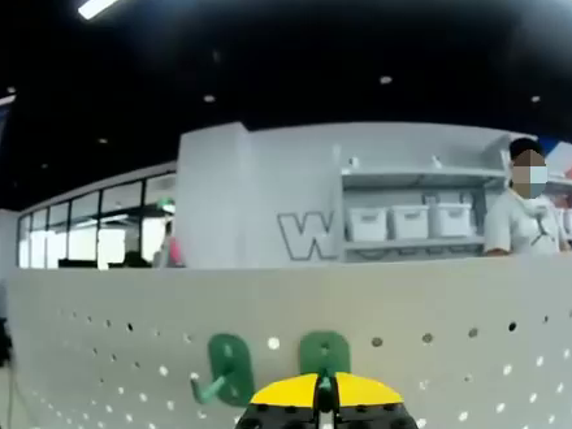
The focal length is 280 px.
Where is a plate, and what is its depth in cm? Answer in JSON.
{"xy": [490, 354], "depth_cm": 12.2}
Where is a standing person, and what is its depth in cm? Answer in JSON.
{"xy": [529, 217], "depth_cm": 106.8}
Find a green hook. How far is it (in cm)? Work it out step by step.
Location: (326, 351)
Opposite edges: (299, 353), (350, 353)
Size in pixels = 350 - 299 = 51 px
Actual size ~ 2.5 cm
Distance = focal length * actual size / size in pixels = 280 * 2.5 / 51 = 13.7 cm
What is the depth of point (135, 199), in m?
3.305
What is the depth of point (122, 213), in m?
3.311
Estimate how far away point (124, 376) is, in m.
0.141
